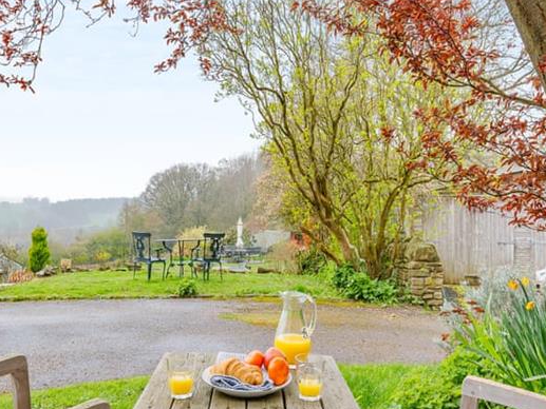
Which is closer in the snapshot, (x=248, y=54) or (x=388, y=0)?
(x=388, y=0)

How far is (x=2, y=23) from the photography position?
256cm

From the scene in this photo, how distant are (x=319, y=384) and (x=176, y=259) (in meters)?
9.14

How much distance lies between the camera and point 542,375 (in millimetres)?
1997

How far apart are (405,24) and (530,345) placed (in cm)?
139

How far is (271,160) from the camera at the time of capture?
334 inches

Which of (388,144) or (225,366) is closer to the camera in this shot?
(225,366)

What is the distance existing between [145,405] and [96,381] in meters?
2.61

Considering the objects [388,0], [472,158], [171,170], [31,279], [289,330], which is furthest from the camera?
[171,170]

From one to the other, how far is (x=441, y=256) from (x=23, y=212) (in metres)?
8.75

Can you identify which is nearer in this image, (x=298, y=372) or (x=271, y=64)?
(x=298, y=372)

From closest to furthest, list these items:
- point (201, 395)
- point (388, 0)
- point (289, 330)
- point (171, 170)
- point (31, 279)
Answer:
point (201, 395), point (289, 330), point (388, 0), point (31, 279), point (171, 170)

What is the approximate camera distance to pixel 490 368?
246 centimetres

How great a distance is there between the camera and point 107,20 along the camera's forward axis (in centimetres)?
289

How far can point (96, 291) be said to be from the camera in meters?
7.64

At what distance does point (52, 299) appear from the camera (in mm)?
7124

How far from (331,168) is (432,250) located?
1.88 m

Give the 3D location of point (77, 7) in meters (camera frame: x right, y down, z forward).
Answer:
(-0.98, -0.97, 2.77)

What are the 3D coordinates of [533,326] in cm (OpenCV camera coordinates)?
(110, 52, 218)

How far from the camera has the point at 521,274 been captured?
147 inches

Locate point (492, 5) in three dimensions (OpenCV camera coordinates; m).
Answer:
(2.27, -2.02, 5.69)

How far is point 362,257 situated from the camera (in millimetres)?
7786

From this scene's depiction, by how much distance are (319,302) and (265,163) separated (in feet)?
10.8
